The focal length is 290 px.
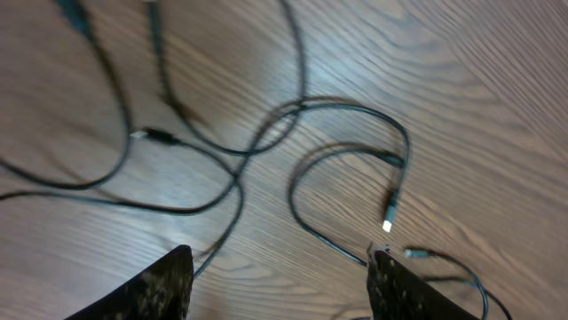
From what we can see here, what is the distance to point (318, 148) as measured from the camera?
0.901 feet

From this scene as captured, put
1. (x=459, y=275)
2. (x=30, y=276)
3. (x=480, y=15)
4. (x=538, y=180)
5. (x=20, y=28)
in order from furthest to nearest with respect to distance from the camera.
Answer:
(x=459, y=275) > (x=538, y=180) > (x=30, y=276) > (x=480, y=15) > (x=20, y=28)

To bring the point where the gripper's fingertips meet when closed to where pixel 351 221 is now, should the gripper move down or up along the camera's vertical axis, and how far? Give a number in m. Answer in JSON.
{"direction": "down", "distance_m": 0.033}

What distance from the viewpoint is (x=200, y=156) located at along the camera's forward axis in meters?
0.262

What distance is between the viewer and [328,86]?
0.253 metres

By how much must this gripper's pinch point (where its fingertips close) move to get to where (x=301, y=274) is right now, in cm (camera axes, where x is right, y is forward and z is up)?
(2.0, 23.8, -9.8)

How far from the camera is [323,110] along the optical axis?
10.27 inches

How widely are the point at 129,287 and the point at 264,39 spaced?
21.0cm

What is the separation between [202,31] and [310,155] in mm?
140

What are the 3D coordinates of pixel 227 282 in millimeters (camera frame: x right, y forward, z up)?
(-64, 323, -136)

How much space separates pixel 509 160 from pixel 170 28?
1.178 ft

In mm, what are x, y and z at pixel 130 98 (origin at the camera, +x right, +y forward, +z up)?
(-127, 234, 51)

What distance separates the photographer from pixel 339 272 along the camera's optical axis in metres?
0.340

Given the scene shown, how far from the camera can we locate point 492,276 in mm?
379

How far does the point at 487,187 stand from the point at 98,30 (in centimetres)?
40.2

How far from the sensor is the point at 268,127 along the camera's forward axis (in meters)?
0.260

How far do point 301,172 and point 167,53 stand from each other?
155 millimetres

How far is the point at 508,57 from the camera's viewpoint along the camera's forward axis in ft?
0.871

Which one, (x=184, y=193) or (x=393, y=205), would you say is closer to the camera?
(x=184, y=193)

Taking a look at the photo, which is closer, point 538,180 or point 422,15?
point 422,15

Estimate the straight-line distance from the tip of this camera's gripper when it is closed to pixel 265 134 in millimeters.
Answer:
177

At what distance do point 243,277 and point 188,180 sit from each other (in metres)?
0.132

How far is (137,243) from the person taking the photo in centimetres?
28.8

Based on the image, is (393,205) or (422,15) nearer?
(422,15)

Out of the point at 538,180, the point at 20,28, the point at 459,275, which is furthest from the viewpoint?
the point at 459,275

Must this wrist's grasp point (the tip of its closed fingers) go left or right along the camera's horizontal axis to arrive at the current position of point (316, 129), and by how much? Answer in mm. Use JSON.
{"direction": "right", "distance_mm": 30}

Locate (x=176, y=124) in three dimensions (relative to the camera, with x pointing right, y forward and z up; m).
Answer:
(-0.093, 0.248, 0.031)
